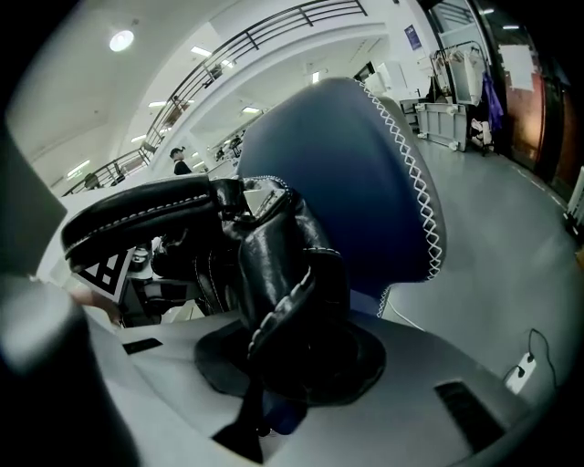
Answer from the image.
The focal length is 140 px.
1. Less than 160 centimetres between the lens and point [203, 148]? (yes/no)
no
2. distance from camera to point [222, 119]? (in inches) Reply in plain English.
The camera sees point [222, 119] at a depth of 116.1 inches.
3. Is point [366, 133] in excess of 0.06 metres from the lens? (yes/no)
yes
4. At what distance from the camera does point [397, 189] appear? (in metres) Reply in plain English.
The distance between the lens and point [397, 189] is 0.108 metres.
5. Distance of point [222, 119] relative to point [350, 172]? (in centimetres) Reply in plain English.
Taking depth into account, point [350, 172] and point [222, 119] are 471.5 centimetres apart.
